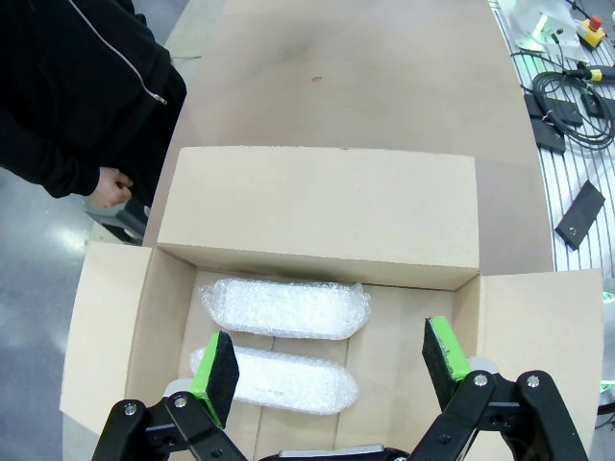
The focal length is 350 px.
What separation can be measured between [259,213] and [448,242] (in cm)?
19.1

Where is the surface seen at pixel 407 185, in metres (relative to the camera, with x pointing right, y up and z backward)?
(0.102, 0.049, -0.340)

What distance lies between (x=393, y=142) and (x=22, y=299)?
225.3cm

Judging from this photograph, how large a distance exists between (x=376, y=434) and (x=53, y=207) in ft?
7.306

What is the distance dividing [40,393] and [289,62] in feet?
6.753

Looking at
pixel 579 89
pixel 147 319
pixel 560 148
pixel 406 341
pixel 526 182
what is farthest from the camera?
pixel 579 89

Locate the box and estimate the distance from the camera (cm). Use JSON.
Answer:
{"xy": [317, 216], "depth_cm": 34.6}

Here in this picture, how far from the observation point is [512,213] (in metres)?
0.421

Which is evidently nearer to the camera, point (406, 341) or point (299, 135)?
point (406, 341)

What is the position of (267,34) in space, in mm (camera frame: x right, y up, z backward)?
(-77, 393, -604)

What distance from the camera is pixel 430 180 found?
338 mm

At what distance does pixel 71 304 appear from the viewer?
1528 mm

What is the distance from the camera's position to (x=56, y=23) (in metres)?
0.374

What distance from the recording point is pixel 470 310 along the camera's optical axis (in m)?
0.325

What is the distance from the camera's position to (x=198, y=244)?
0.359 m

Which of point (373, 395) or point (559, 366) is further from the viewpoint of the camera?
point (373, 395)

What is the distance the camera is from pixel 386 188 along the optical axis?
342 mm

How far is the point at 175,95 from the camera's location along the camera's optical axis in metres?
0.717
